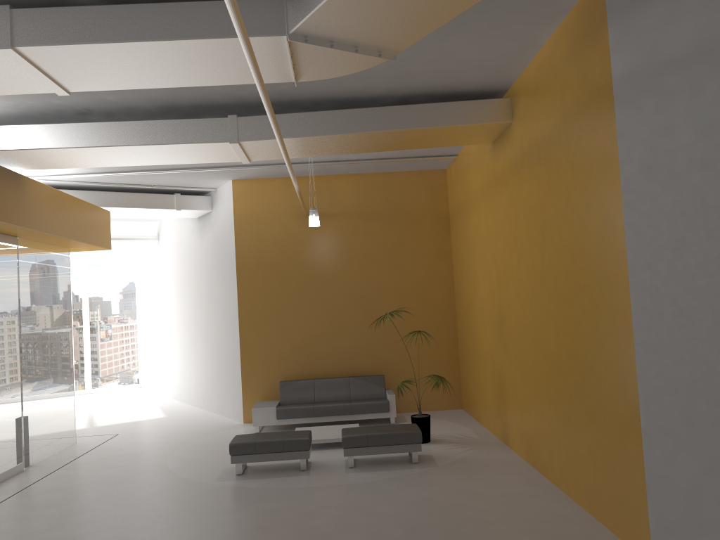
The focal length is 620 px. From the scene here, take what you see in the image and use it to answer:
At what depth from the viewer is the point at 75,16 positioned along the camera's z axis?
4.70 m

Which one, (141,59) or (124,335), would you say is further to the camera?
(124,335)

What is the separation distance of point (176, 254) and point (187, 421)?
451 centimetres

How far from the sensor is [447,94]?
24.7 ft

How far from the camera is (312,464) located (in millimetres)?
8109

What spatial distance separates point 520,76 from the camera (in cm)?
700

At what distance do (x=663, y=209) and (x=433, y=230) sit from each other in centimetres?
733

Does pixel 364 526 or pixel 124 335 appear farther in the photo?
pixel 124 335

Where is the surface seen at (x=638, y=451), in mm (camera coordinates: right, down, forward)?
(2091, 1358, 4678)

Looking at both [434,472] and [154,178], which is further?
[154,178]

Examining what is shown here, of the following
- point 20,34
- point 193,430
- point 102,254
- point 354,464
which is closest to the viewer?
point 20,34

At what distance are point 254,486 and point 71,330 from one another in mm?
5109

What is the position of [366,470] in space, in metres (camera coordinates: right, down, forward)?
(0.08, 2.46, 7.64)

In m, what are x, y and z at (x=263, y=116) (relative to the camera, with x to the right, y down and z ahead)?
(-1.13, -1.80, 7.30)

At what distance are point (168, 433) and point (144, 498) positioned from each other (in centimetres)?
393

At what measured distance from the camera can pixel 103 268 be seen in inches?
705

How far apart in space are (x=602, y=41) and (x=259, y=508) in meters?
5.39

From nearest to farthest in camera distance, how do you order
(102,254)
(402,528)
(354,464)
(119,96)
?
1. (402,528)
2. (119,96)
3. (354,464)
4. (102,254)

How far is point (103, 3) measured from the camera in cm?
488

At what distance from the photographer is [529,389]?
735cm

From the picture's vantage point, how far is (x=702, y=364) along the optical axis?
4.22 meters

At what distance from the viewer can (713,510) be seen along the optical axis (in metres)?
4.18

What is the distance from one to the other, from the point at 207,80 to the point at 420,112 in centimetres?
275
